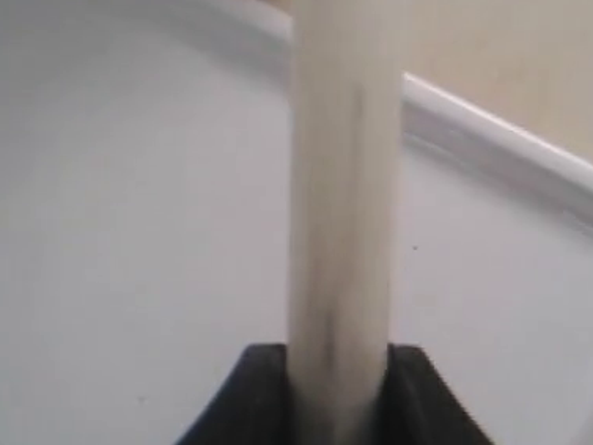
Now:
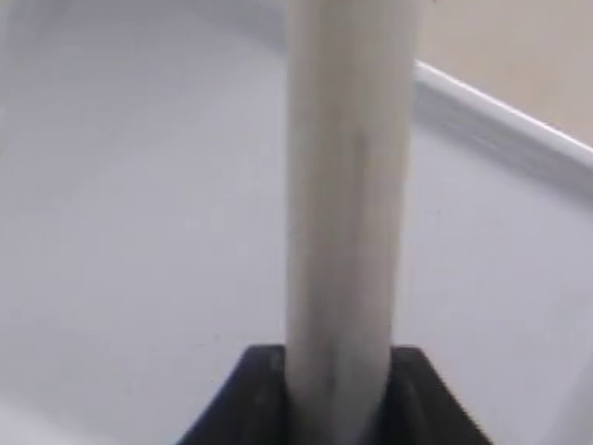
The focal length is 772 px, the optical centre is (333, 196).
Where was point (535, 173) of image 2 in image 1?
[534, 201]
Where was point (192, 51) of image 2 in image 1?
[90, 51]
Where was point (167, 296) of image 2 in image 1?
[74, 359]
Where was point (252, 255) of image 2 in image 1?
[181, 307]
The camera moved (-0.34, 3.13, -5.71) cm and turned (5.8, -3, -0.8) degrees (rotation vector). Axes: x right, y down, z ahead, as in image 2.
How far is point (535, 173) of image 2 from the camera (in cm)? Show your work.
Same point in image 1: (534, 201)
Lens distortion: small
Corrected for the turn = (534, 201) rotated by (-5.8, 3, 0.8) degrees = (579, 283)
Parallax in y = 283 - 173 = 110 px
Pixels from centre = 283 - 196 = 87 px
Depth = (focal length * move down - pixels from centre * move ahead) / parallax = (772 * 3.13 - 87 * (-5.71)) / 110 = (2416.36 - (-496.77)) / 110 = 2913.13 / 110 = 26.5 cm
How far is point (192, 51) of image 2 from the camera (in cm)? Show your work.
Same point in image 1: (90, 51)
Lens distortion: small
Corrected for the turn = (90, 51) rotated by (-5.8, 3, 0.8) degrees = (138, 129)
Parallax in y = 129 - 51 = 78 px
Pixels from centre = 129 - 196 = -67 px
Depth = (focal length * move down - pixels from centre * move ahead) / parallax = (772 * 3.13 - (-67) * (-5.71)) / 78 = (2416.36 - 382.57) / 78 = 2033.79 / 78 = 26.1 cm
